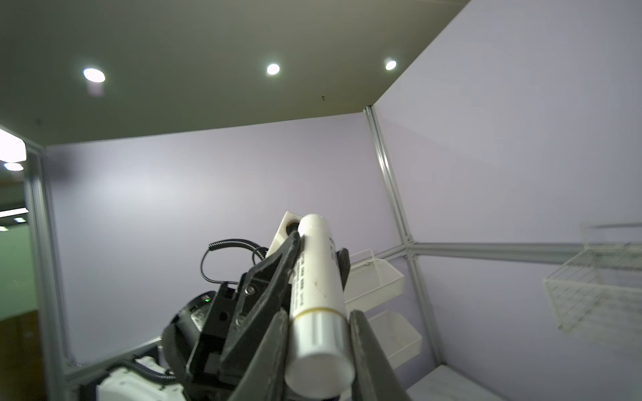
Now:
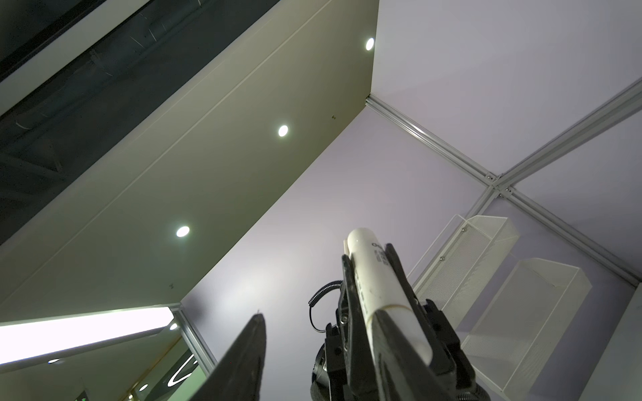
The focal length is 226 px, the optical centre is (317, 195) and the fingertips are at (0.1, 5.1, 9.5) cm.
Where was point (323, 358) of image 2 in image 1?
[198, 308]
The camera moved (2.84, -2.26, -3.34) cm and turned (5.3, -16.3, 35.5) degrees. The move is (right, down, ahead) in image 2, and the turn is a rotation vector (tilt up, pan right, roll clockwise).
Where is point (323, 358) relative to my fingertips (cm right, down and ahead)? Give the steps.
Same point in image 1: (198, 308)
Lens distortion: small, but non-square pixels can throw off triangulation
Depth by eye ≈ 25.4 cm
Right of the camera ≈ 0.7 cm
Down from the camera ≈ 17.1 cm
Offset = (right, down, depth) - fingertips = (0.7, 17.1, 25.4) - (0.1, 5.1, 9.5) = (0.6, 12.0, 15.9) cm
Between the fingers? no
